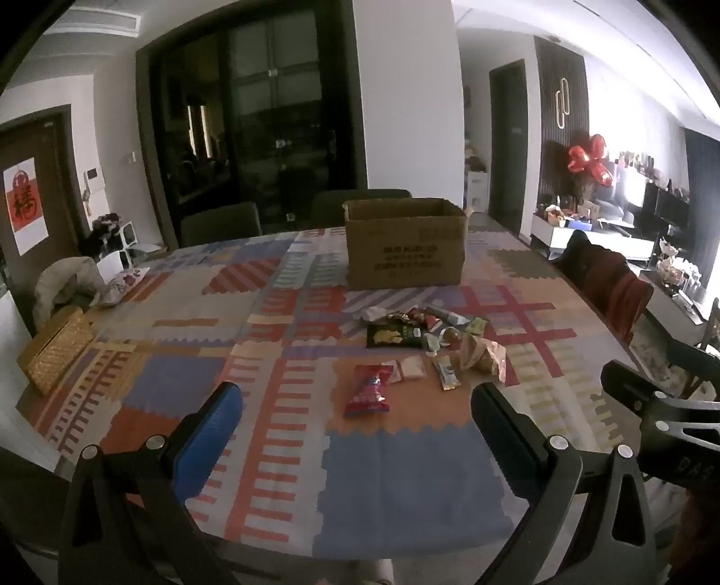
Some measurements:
> Which one is deeper in the image, point 296,75 or point 444,347?
point 296,75
> Estimate how far from the lens point 514,168 is.
104.4 in
> please estimate depth for point 126,323
21.1 in
> Let me know the depth of point 209,364.
16.2 in
